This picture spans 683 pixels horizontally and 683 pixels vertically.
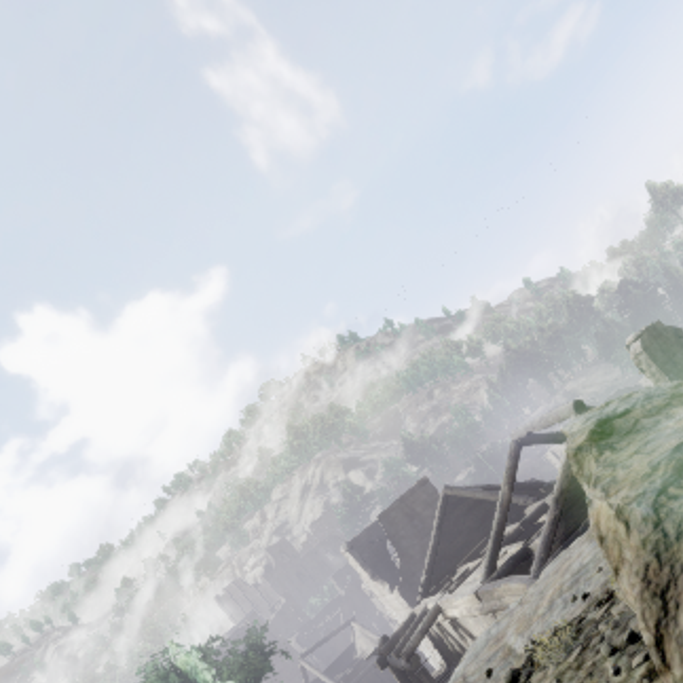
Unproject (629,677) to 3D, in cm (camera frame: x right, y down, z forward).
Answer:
(170, 199, 361)

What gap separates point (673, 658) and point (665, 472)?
57cm

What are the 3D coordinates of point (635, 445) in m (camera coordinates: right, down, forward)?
(1.09, 0.39, 2.34)

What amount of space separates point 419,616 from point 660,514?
91.3 ft

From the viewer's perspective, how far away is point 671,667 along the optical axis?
62.7 inches

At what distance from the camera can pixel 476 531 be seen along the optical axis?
103ft

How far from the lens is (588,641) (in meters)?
4.58

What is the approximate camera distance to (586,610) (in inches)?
206

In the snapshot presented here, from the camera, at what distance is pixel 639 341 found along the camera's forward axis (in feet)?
79.8

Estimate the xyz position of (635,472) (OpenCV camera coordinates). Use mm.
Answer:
(978, 440, 2093)

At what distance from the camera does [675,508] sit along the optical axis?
1.76 meters

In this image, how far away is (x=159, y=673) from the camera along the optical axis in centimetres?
3030

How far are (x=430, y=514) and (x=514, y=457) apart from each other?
18489mm

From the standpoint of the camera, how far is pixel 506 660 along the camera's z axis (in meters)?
6.27

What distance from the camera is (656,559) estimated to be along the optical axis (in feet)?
5.70
